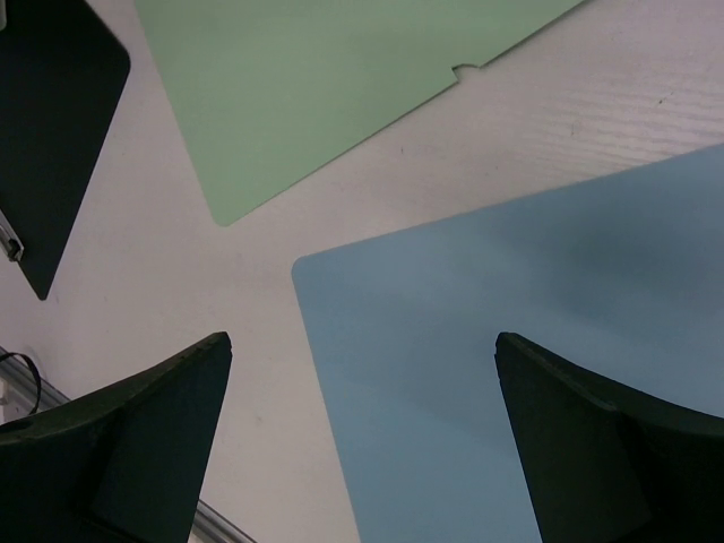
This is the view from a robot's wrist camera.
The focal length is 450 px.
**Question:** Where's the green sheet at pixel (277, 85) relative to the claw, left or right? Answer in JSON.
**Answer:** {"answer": "left"}

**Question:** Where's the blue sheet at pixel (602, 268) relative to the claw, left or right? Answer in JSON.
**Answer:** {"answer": "right"}

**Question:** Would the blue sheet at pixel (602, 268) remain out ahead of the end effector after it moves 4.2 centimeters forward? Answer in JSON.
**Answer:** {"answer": true}

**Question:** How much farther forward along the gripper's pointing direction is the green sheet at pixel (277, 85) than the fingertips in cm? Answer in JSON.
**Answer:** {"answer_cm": 19.6}

